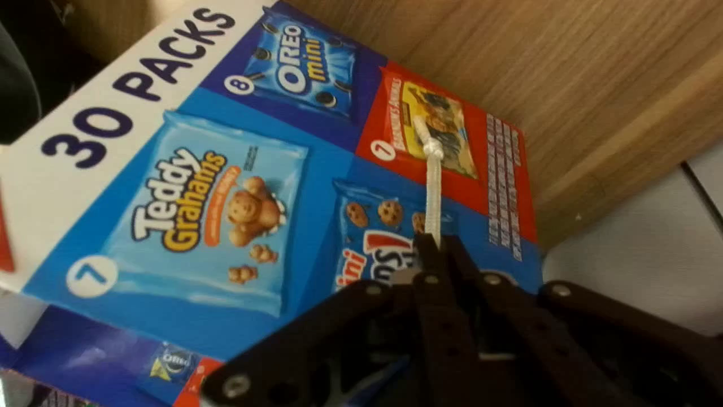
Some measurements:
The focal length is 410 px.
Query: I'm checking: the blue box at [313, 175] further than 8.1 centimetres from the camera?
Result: yes
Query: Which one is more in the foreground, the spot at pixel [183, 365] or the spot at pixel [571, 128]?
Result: the spot at pixel [183, 365]
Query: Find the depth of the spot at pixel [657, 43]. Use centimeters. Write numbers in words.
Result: twenty-six centimetres
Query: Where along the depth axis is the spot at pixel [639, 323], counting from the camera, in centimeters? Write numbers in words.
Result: eleven centimetres
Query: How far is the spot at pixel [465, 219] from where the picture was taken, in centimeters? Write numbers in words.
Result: twenty-one centimetres
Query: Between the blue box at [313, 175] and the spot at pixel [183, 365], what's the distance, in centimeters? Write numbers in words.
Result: fourteen centimetres
